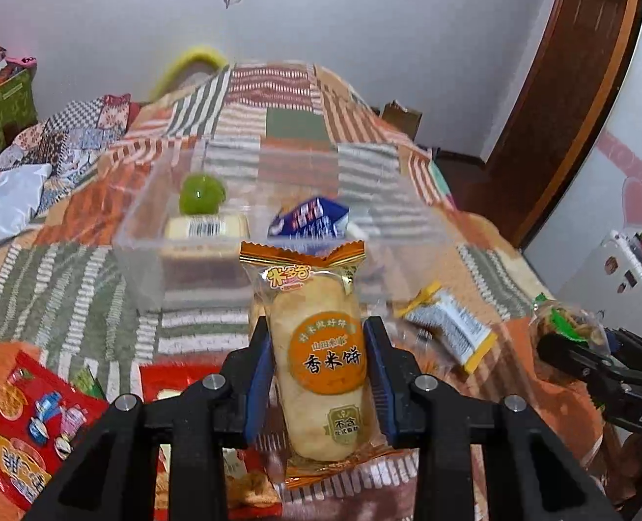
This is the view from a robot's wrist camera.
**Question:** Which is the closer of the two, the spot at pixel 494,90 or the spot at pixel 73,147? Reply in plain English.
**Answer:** The closer one is the spot at pixel 73,147.

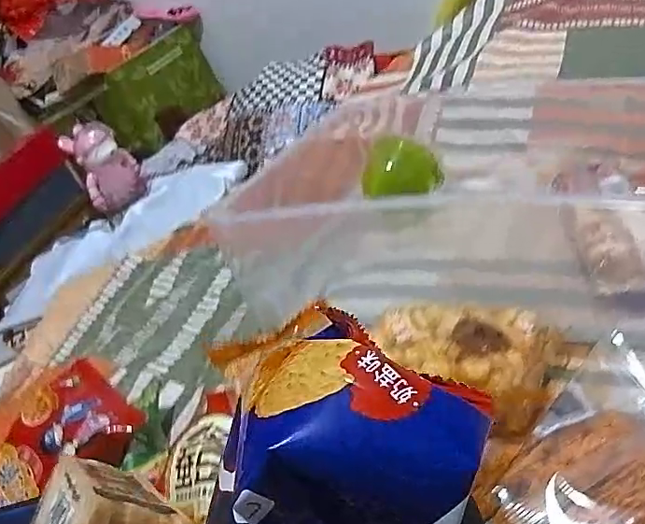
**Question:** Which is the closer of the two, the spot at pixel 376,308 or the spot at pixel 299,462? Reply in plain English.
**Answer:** The closer one is the spot at pixel 299,462.

